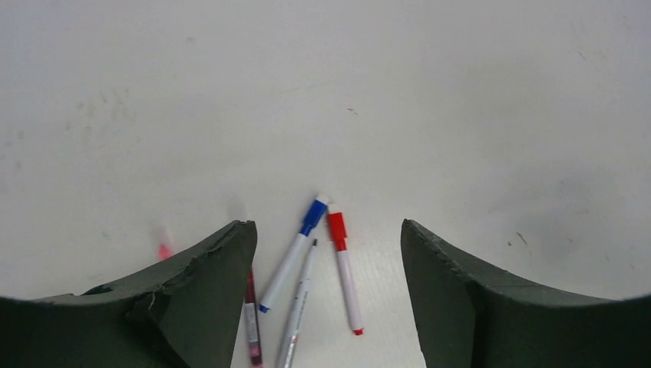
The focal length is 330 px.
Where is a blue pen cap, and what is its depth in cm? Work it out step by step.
Pixel: (319, 205)
Edges: (302, 233), (325, 196)
Size in pixels = sqrt((325 - 302)^2 + (233 - 196)^2) = 44 px
Physical size ≈ 3.9 cm
Depth = focal length * physical size / size in pixels = 330 * 3.9 / 44 = 29.2 cm
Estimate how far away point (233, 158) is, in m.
0.300
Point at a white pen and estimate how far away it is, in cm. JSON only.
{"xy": [288, 346], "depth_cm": 26.5}
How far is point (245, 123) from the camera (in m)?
0.311
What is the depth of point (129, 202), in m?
0.275
